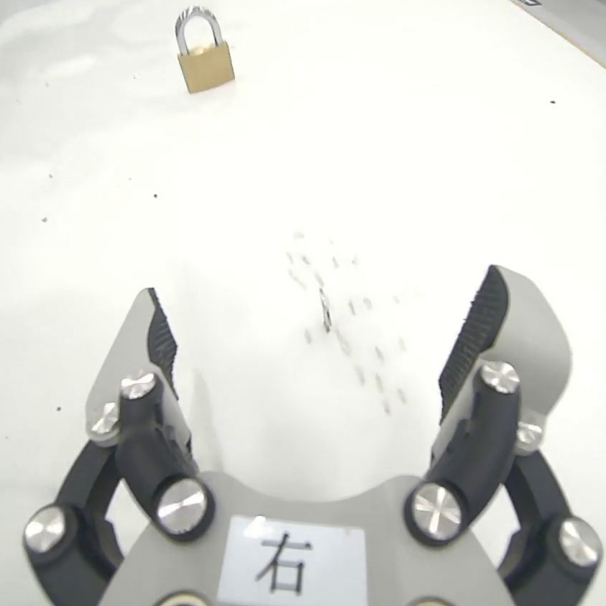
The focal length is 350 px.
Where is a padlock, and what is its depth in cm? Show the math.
Position in the image: (204, 66)
Edges: (178, 54), (224, 41)
Size in the image = √((224 − 178)² + (54 − 41)²) = 48 px
Physical size ≈ 4.1 cm
Depth = focal length × physical size ÷ size in the image = 350 × 4.1 ÷ 48 = 29.9 cm
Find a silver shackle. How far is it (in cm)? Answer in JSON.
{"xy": [217, 31], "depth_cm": 28.9}
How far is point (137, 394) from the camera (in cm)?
7.8
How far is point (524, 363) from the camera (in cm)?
7.8
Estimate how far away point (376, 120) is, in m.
0.284
